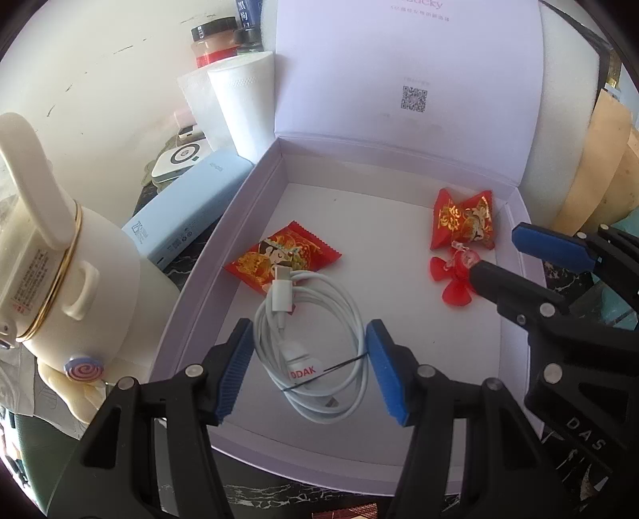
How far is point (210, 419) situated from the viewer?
56 millimetres

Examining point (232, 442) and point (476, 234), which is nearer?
point (232, 442)

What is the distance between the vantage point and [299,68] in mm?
152

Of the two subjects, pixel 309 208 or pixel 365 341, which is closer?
pixel 365 341

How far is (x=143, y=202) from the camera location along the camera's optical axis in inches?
9.96

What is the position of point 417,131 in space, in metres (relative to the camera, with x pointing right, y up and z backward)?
(0.081, 0.096, -0.158)

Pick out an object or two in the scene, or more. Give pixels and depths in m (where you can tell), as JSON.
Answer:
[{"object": "paper roll", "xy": [244, 104], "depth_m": 0.167}, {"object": "open white box", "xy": [256, 180], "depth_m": 0.177}, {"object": "red plastic propeller", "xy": [455, 277], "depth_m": 0.165}, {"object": "box lid", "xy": [399, 68], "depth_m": 0.131}, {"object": "coiled white cable", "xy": [316, 351]}, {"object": "light blue power bank", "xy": [188, 216], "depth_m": 0.193}]

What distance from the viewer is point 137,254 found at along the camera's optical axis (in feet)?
0.374

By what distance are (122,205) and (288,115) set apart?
464mm

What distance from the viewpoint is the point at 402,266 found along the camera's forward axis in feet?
0.595

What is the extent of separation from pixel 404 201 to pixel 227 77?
0.188 meters

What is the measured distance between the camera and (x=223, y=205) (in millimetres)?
214

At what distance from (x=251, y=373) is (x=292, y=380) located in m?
0.057

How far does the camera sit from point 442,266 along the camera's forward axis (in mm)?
172

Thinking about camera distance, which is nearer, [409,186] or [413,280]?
[413,280]

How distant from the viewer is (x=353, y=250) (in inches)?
7.53

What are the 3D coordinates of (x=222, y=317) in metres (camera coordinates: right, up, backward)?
(-0.063, -0.043, -0.162)

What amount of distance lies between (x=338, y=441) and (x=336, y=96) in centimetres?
24.2
